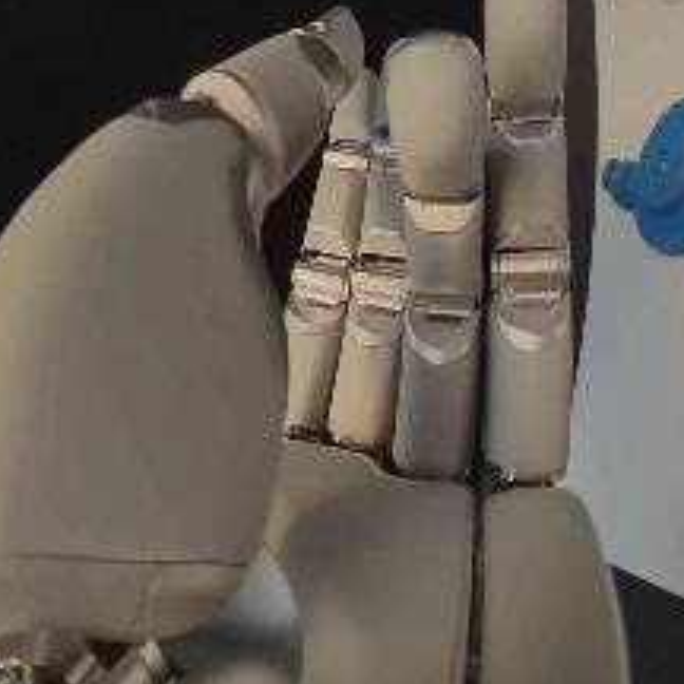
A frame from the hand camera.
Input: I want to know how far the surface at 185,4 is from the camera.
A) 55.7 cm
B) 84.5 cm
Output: A
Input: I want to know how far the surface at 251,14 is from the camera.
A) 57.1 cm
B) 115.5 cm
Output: A
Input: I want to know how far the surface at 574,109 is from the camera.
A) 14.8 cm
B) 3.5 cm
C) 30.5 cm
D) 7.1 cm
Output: C
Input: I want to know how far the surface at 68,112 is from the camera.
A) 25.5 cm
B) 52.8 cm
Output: B
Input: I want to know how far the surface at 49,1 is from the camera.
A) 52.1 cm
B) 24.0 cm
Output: A
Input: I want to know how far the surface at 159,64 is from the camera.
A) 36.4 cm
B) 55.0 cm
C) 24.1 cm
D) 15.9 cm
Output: B
